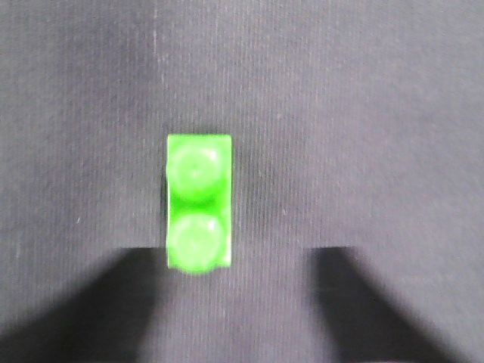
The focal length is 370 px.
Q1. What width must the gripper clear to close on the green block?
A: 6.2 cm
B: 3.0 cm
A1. B

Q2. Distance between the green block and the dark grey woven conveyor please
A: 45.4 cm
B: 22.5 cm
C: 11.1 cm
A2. C

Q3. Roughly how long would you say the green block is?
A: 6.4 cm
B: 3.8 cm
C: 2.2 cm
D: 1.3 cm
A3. A

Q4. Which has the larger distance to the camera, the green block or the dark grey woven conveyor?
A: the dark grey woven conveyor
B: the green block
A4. A

